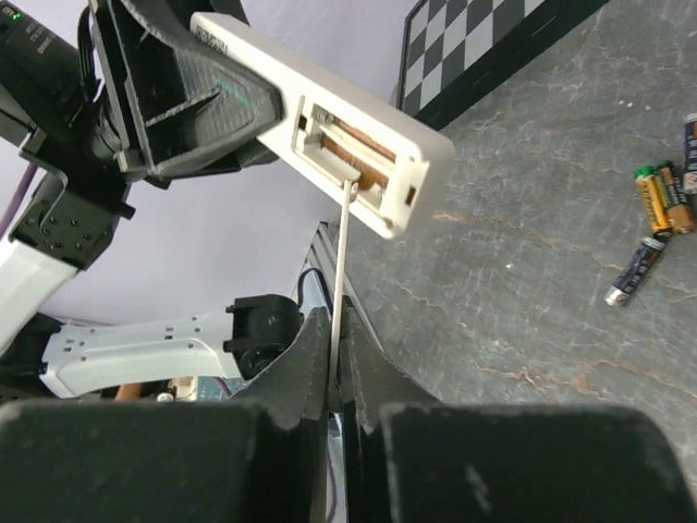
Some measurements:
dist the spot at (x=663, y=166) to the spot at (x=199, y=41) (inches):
9.7
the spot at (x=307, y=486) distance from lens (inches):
2.2
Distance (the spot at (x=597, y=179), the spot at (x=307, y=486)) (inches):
12.2
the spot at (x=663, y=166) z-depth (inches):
10.0
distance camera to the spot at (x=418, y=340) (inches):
17.8
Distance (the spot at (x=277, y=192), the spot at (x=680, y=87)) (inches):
22.8
